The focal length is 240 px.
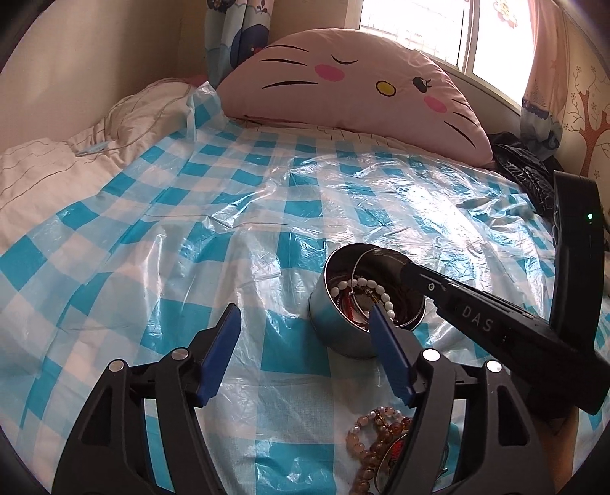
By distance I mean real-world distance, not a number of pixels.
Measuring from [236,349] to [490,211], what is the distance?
63.4 cm

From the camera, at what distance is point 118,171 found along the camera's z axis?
0.31 meters

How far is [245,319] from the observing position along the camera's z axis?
0.19 m

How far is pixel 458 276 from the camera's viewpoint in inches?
10.23

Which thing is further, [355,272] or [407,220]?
[407,220]

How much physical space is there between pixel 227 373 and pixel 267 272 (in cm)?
10.9

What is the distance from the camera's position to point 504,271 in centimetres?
25.2

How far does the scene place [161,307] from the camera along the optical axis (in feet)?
0.60

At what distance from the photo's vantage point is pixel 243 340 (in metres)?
0.17

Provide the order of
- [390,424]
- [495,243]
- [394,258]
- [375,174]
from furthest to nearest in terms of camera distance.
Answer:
1. [375,174]
2. [495,243]
3. [394,258]
4. [390,424]

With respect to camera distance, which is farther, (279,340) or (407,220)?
(407,220)

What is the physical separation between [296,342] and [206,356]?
0.373 ft

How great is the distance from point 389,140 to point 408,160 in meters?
0.13

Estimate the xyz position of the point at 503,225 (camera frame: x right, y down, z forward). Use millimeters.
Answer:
(482, -54, 409)

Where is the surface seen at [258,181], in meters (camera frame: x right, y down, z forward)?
(-0.082, -0.124, 0.417)

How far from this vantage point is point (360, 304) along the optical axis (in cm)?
21.2

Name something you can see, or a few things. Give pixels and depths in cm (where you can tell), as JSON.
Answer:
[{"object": "blue-checked plastic sheet", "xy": [214, 244], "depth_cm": 25.6}, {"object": "round metal tin", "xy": [336, 331], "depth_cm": 17.6}, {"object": "large pink cat-face pillow", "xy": [355, 80], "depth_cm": 62.0}, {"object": "white bead bracelet", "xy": [366, 284]}]

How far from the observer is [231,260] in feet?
0.78
